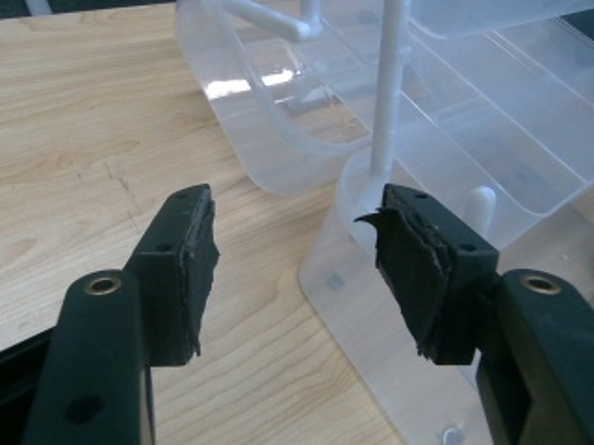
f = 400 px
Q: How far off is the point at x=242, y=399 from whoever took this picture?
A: about 9.1 in
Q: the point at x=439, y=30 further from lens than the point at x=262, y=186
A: no
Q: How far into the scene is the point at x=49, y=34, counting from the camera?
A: about 14.1 in
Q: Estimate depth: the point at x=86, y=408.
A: about 2.0 in
